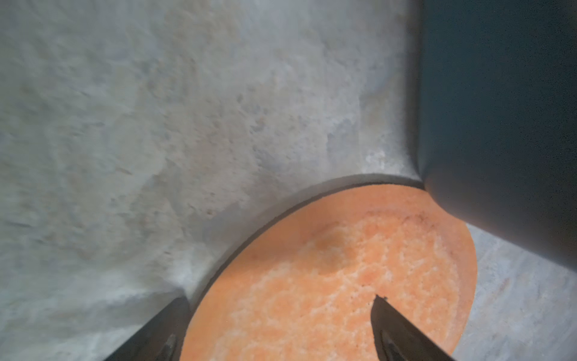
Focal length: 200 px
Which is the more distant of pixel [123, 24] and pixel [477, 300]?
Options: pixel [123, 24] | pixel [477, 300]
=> pixel [477, 300]
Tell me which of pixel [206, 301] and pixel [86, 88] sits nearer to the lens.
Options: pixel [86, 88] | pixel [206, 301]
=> pixel [86, 88]
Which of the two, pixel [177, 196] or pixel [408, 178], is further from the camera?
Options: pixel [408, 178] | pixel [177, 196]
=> pixel [408, 178]
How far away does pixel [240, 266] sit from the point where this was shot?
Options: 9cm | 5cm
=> 9cm
